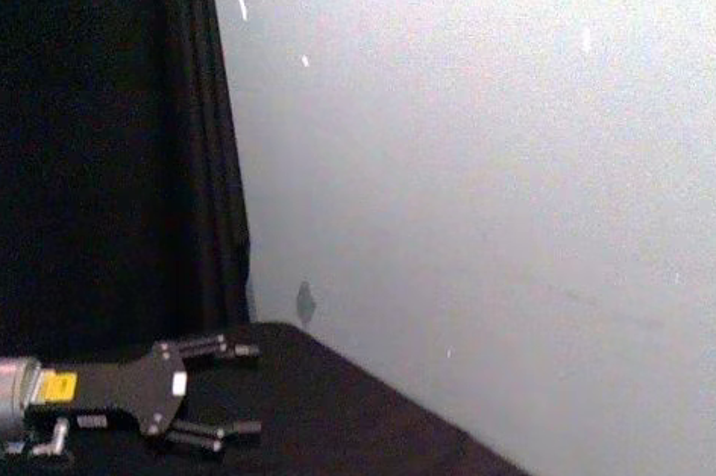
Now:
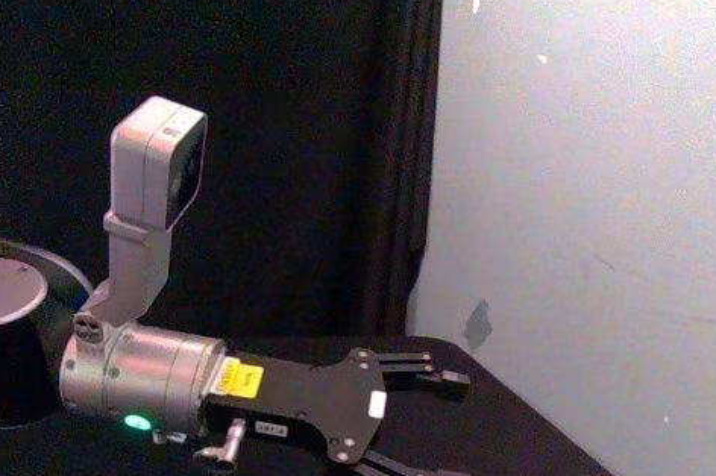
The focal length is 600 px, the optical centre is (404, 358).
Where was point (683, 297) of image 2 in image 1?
[440, 252]
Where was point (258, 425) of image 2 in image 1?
[80, 419]
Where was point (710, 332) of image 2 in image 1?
[462, 277]
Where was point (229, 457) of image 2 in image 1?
[58, 450]
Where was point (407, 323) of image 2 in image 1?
[249, 313]
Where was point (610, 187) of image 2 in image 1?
[375, 168]
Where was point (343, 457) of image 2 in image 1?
[154, 430]
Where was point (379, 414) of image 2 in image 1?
[181, 391]
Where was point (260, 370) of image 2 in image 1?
[74, 375]
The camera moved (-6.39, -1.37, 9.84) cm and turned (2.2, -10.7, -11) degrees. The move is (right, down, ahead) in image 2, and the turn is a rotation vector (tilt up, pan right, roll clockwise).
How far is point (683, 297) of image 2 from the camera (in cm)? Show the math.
Same point in image 1: (440, 252)
Lens distortion: small
Corrected for the turn = (440, 252) rotated by (-2.2, 10.7, 11) degrees = (572, 292)
Disparity in x = 572 − 683 = -111 px
Pixels from centre = 572 − 404 = 168 px
Depth = (focal length × move right − pixels from centre × move ahead) / disparity = (600 × (-6.39) − 168 × 9.84) / (-111) = (-3834 − 1653.12) / (-111) = -5487.12 / (-111) = 49.4 cm
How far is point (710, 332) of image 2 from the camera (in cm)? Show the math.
Same point in image 1: (462, 277)
Lens distortion: small
Corrected for the turn = (462, 277) rotated by (-2.2, 10.7, 11) degrees = (590, 322)
Disparity in x = 590 − 710 = -120 px
Pixels from centre = 590 − 404 = 186 px
Depth = (focal length × move right − pixels from centre × move ahead) / disparity = (600 × (-6.39) − 186 × 9.84) / (-120) = (-3834 − 1830.24) / (-120) = -5664.24 / (-120) = 47.2 cm
